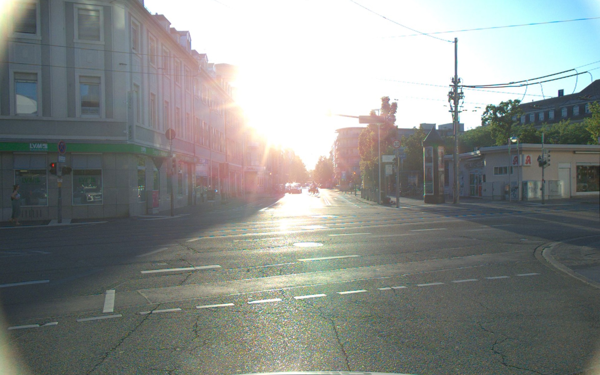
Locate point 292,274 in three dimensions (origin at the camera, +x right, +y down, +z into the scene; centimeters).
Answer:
(-22, 151, 894)

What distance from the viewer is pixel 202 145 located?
147 ft

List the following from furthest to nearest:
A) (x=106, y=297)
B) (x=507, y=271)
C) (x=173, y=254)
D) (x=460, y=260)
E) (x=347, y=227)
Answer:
(x=347, y=227) > (x=173, y=254) > (x=460, y=260) > (x=507, y=271) > (x=106, y=297)

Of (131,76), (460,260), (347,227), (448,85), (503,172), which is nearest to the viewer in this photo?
(460,260)

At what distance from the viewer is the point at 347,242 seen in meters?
13.1

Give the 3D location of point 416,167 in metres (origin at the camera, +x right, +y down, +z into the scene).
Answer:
(13.54, -1.98, 61.21)

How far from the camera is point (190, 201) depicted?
4079cm

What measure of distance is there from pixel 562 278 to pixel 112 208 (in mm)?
23047

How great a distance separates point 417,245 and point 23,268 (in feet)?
28.6

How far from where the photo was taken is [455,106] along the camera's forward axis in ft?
114

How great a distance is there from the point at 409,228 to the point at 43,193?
61.1 feet

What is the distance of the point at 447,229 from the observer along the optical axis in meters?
16.3

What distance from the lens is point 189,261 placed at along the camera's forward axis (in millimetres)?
10422

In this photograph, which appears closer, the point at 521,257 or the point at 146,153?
the point at 521,257

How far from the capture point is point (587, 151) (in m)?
40.4

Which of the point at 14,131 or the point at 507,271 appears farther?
the point at 14,131

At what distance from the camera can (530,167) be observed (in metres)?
38.0

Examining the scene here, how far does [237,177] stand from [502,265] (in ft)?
191

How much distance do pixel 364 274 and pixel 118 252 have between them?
634cm

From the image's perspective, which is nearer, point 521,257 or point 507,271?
point 507,271

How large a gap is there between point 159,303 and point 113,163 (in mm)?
21571

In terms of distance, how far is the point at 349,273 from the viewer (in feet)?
28.8

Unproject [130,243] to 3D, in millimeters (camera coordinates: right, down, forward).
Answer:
(-4810, 1542, 13895)
